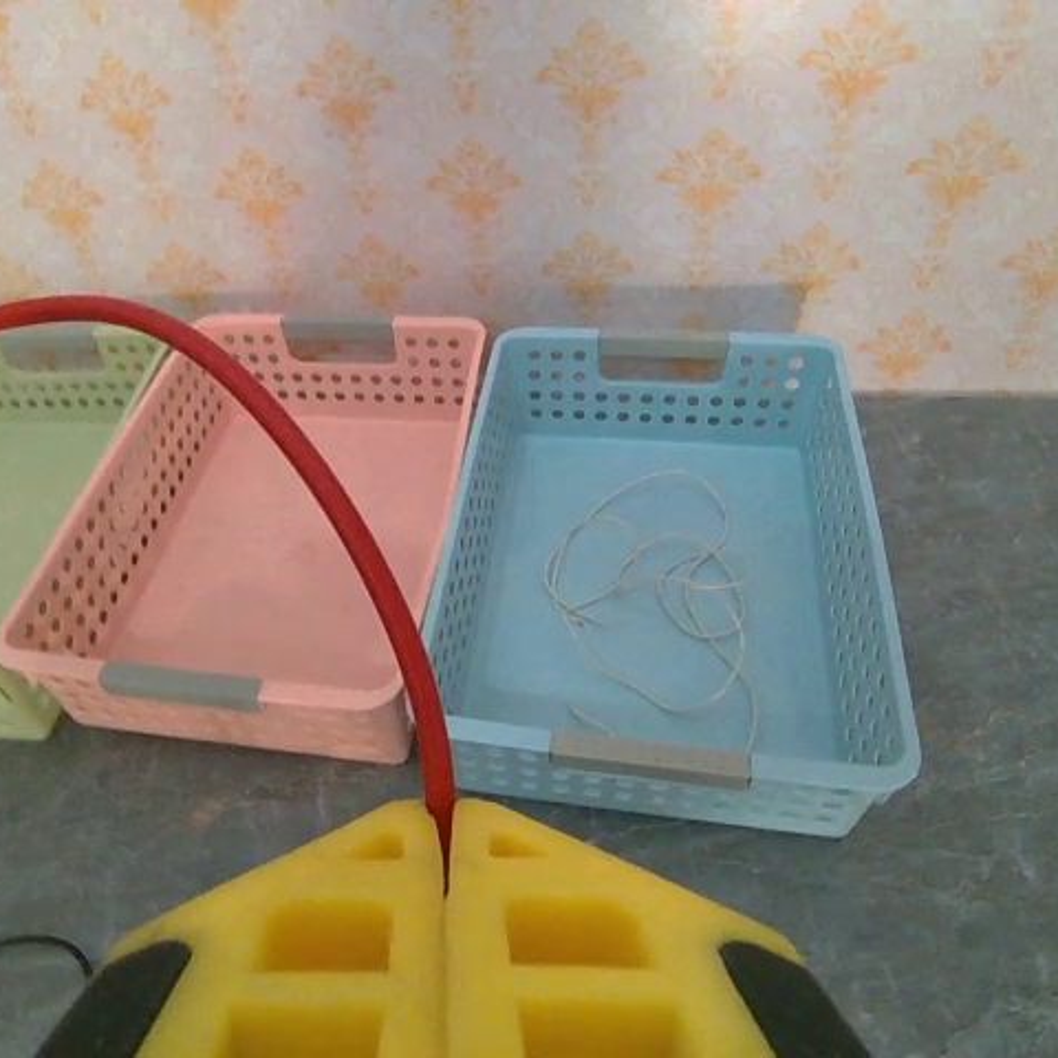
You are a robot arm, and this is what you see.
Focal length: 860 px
Looking at the blue basket near (567, 430), how wide is it (millimetres)? Answer: 210 millimetres
Which is the far one, the green basket near (18, 435) or the pink basket near (195, 605)? Answer: the green basket
Compute the depth of the blue basket near (567, 430) in camera coordinates. Report lengths in millimetres. Answer: 596 millimetres
